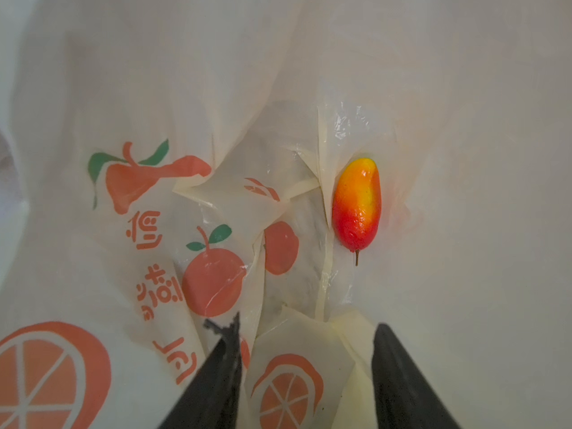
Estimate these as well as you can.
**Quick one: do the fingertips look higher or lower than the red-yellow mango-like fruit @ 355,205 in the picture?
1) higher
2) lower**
2)

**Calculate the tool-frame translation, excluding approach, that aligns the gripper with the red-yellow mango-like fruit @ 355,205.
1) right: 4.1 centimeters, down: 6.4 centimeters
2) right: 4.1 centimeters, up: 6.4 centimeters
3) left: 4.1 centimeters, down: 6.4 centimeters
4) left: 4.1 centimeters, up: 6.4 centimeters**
1)

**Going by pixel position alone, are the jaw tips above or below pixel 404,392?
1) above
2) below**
1)

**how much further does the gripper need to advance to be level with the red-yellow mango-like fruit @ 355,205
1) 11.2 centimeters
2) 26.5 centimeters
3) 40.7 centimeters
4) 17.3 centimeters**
4)

